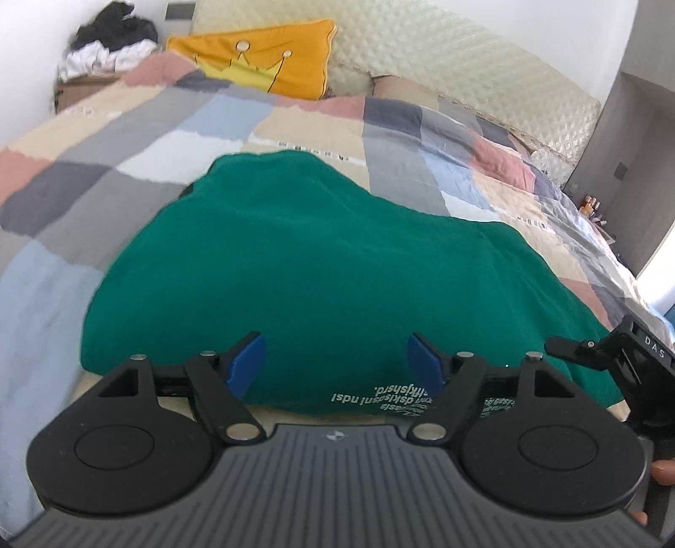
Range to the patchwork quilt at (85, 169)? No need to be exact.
I'd estimate 0.36 m.
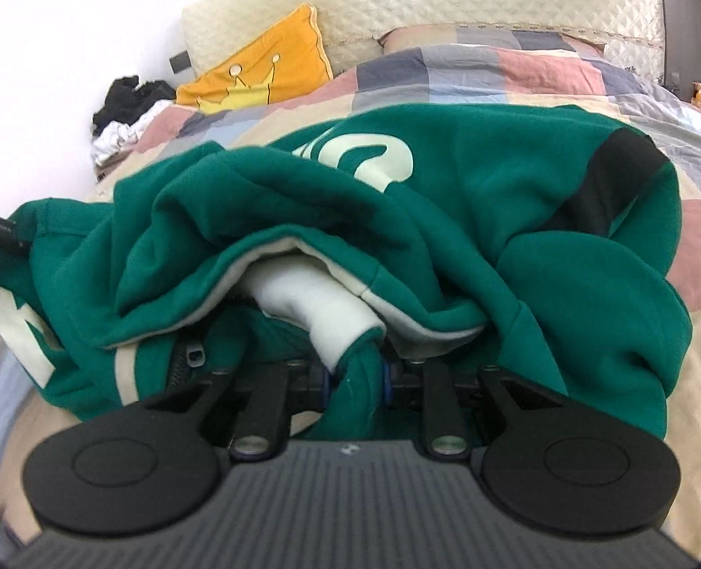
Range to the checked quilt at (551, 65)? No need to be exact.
I'd estimate 0.52 m.
